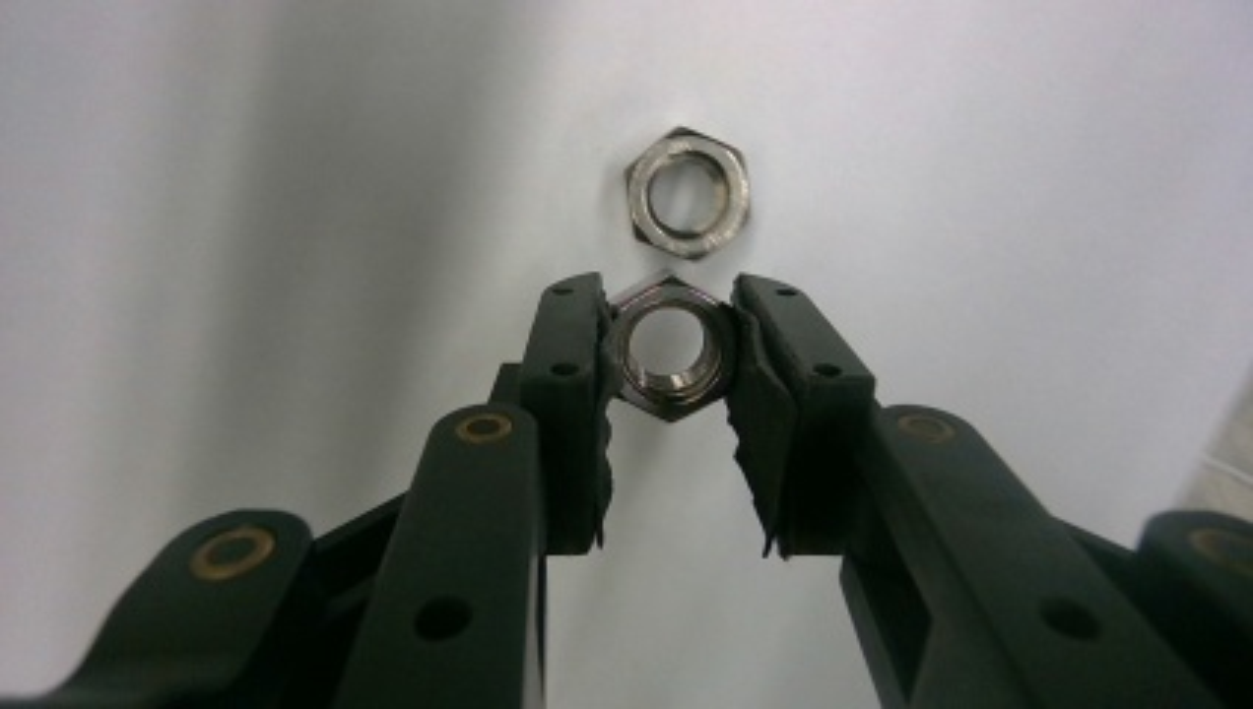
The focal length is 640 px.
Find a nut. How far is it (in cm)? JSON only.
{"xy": [684, 146], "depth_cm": 11.3}
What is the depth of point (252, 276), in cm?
12.7
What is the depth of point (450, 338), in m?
0.132
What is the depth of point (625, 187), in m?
0.127
